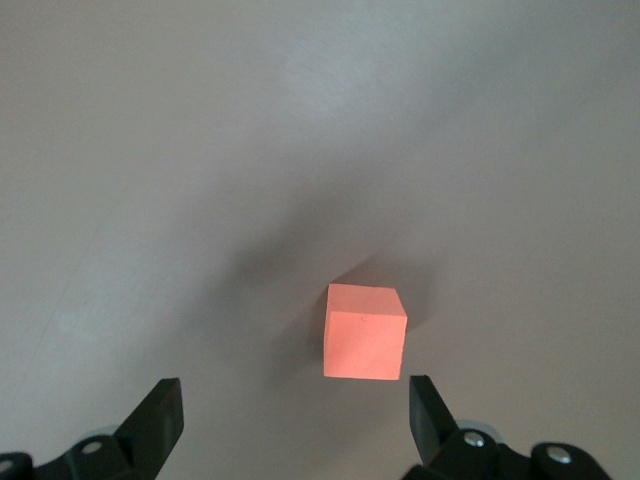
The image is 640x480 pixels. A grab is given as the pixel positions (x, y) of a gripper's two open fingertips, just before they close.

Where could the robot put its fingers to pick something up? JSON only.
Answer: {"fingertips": [[313, 324], [408, 330]]}

